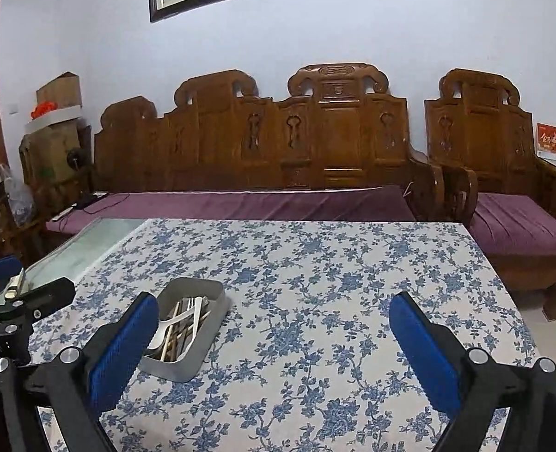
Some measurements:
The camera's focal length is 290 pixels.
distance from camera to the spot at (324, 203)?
From the viewpoint of this photo, the spot at (324, 203) is 126.6 centimetres away.

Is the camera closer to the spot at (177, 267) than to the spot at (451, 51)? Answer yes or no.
yes

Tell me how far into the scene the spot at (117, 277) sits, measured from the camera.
From where the picture was taken, the spot at (117, 277) is about 65.4 centimetres away.

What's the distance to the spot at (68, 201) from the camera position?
The camera is separated from the spot at (68, 201) by 158.4 centimetres.

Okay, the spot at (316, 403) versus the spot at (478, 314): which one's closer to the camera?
Between the spot at (316, 403) and the spot at (478, 314), the lens is nearest to the spot at (316, 403).

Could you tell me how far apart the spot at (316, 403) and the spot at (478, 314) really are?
Measured in 3D, the distance from the spot at (316, 403) to the spot at (478, 314) is 35.0 centimetres.

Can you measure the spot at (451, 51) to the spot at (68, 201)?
The real-world distance between the spot at (451, 51) and the spot at (68, 201) is approximately 255.6 centimetres.

